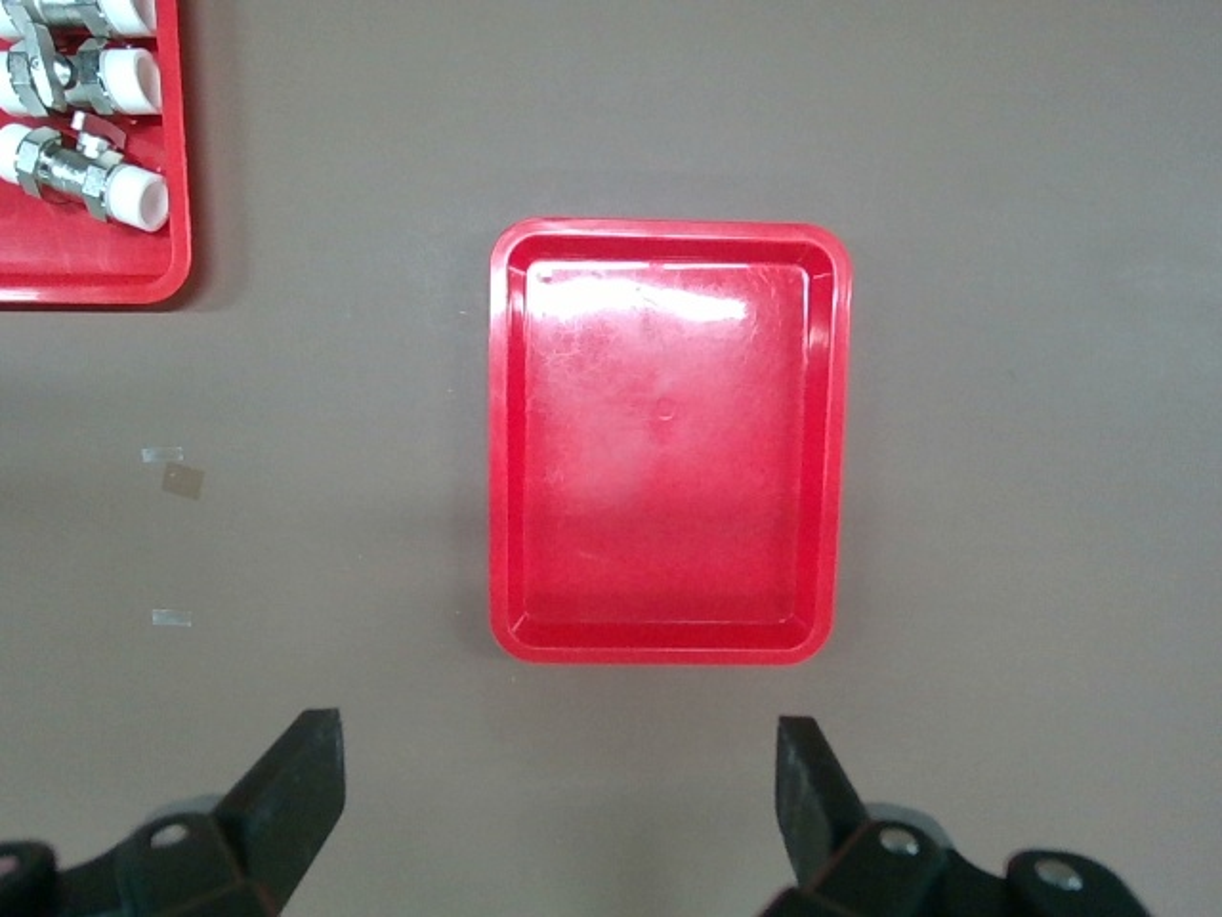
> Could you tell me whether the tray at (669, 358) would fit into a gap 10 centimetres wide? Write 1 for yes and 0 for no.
0
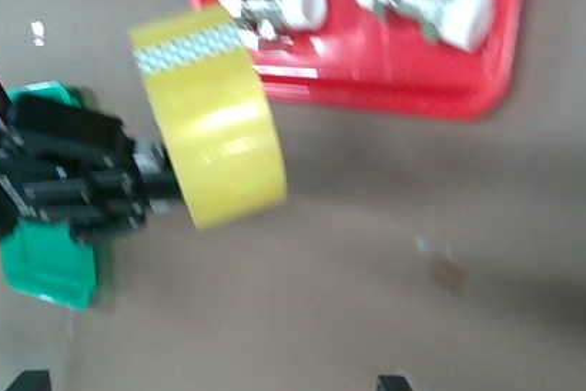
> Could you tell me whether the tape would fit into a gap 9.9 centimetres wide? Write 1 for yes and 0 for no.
1
